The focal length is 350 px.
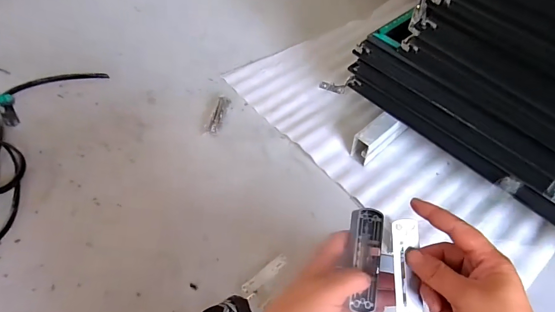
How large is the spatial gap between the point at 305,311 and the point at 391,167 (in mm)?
839

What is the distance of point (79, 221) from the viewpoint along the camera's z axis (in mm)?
972

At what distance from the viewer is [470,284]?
0.248 meters

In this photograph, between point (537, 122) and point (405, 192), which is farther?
point (405, 192)

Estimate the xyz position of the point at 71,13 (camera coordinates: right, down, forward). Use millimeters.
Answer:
(-858, -601, 1584)

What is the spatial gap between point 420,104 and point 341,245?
0.734 meters

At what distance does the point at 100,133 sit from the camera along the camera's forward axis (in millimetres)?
1201

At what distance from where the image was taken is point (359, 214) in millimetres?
342

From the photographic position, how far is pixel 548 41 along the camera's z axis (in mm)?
666

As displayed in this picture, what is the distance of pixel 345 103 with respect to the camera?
121.7 cm

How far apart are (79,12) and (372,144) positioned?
1.383 m

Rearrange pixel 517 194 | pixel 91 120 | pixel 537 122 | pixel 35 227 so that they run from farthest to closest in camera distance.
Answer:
pixel 91 120 > pixel 35 227 > pixel 517 194 > pixel 537 122

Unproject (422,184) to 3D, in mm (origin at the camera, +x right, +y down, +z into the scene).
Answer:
(435, 87, 1001)

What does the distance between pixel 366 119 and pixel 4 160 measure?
1.119 meters

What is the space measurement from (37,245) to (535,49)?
1.257 m

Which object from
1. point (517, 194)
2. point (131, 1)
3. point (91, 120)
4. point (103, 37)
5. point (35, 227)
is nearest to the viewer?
point (517, 194)

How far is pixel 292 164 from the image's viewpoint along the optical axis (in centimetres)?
105.8

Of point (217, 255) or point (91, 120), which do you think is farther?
point (91, 120)

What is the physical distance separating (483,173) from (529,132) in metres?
0.179

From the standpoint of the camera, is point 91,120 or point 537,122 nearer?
point 537,122

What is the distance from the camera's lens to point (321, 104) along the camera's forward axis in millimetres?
1191

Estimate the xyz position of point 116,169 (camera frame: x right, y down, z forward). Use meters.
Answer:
(-0.458, 0.043, 1.052)

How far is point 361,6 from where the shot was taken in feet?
5.410
